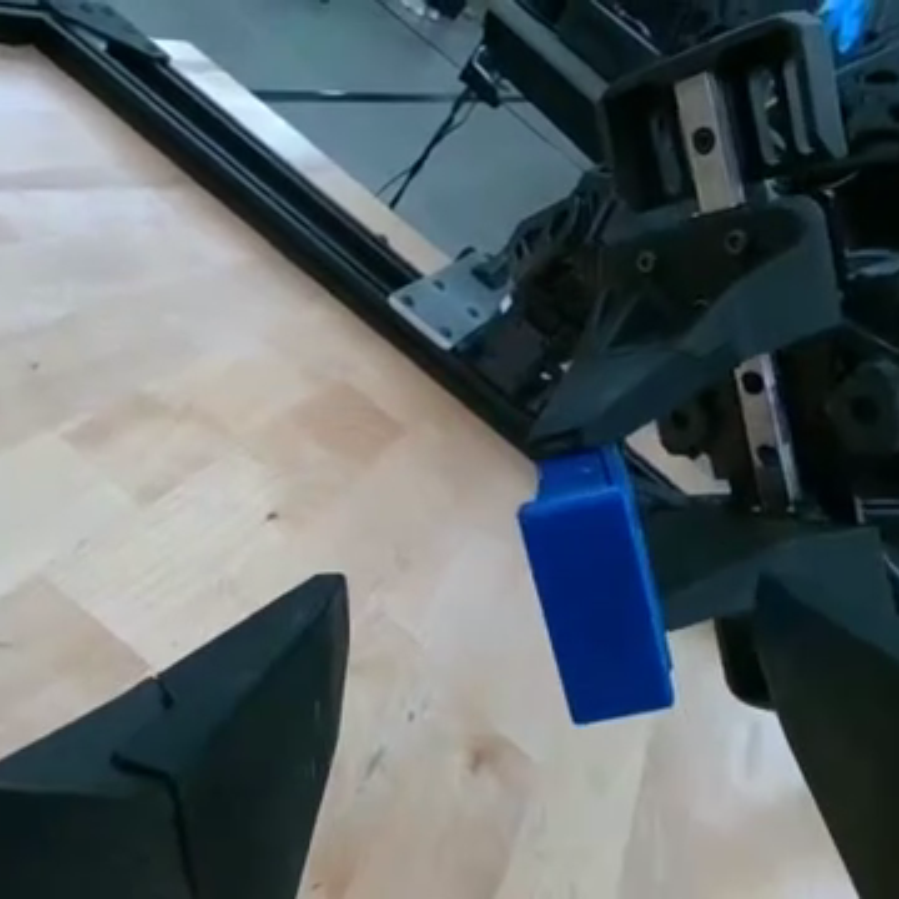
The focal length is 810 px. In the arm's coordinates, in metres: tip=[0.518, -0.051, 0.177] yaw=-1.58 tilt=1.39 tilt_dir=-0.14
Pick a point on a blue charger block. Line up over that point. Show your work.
Blue charger block: pixel (578, 520)
Where the gripper would land: (550, 598)
Error right in the picture ≈ -0.001 m
Error up in the picture ≈ 0.008 m
Picture right, in the arm's axes = (cos(yaw), sin(yaw)) = (cos(-1.58), sin(-1.58)) = (-0.009, -1.000)
Picture up, in the arm's axes = (-sin(yaw), cos(yaw)) = (1.000, -0.009)
Move = error right × picture right + error up × picture up = -0.001 × (-0.009, -1.000) + 0.008 × (1.000, -0.009) = (0.008, 0.001) m
Goal = tip + move = (0.518, -0.051) + (0.008, 0.001) = (0.526, -0.050) m
Distance to move = √(0.008² + 0.001²) = 0.008 m
Lined up to begin with (within 0.02 m)? 0.008 < 0.02, so yes
